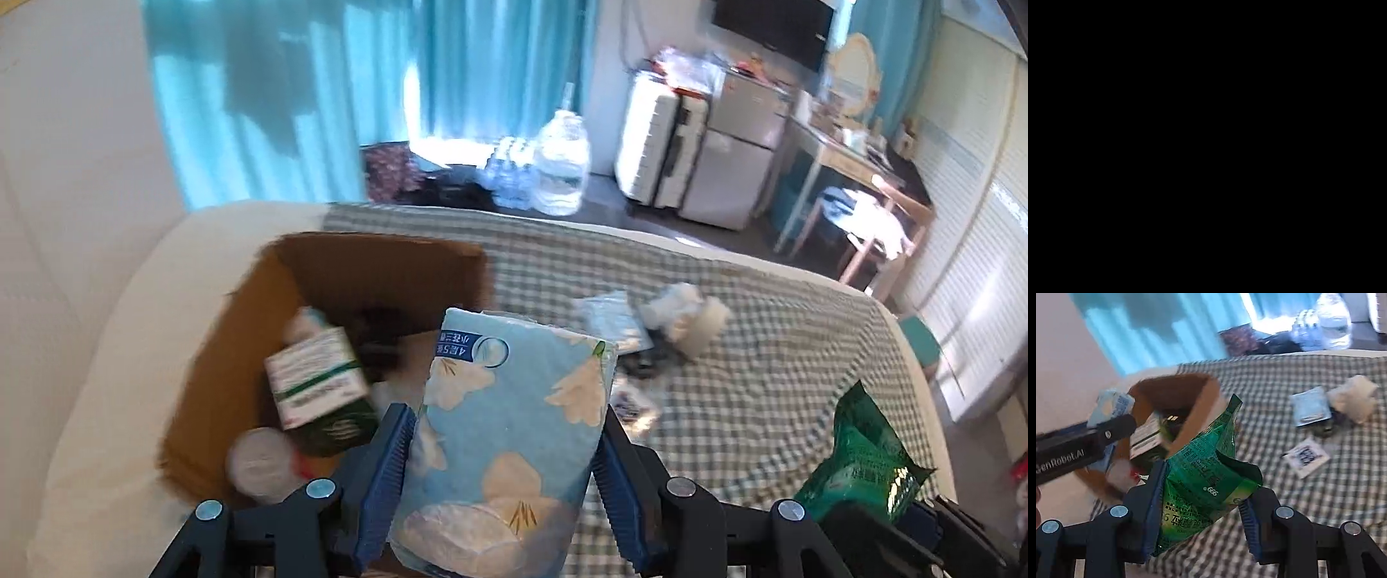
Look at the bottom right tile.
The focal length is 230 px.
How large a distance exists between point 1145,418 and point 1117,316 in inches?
26.67

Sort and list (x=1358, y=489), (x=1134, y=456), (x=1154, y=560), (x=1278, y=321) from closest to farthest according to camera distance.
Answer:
(x=1358, y=489) → (x=1154, y=560) → (x=1134, y=456) → (x=1278, y=321)

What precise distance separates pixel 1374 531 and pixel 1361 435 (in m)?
0.178

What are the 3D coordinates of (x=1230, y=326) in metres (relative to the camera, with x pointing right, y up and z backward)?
(0.176, 0.939, -1.859)

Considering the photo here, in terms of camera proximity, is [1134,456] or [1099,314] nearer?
[1134,456]

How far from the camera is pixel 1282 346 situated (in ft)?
5.277

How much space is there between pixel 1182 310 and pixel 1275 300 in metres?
1.141

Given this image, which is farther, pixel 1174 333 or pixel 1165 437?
pixel 1174 333

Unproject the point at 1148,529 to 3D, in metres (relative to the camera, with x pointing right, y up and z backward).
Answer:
(-0.021, -0.032, -0.073)

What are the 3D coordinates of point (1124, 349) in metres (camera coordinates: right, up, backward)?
(-0.420, 0.408, -1.020)

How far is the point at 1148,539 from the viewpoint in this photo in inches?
2.74

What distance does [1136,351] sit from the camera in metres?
1.064

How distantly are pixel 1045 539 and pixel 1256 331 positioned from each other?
6.738ft

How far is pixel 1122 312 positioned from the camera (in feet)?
3.056

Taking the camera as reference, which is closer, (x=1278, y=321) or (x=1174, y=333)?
(x=1174, y=333)

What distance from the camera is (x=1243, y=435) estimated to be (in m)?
0.491

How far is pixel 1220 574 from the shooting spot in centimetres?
31.6

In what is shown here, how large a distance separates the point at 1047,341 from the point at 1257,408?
2.433 feet

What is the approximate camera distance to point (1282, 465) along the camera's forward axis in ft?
1.348

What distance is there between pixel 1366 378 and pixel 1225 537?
0.400 metres

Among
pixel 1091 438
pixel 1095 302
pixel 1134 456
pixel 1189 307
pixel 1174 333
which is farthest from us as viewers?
pixel 1189 307

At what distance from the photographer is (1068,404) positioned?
748 mm

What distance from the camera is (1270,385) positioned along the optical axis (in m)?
0.534
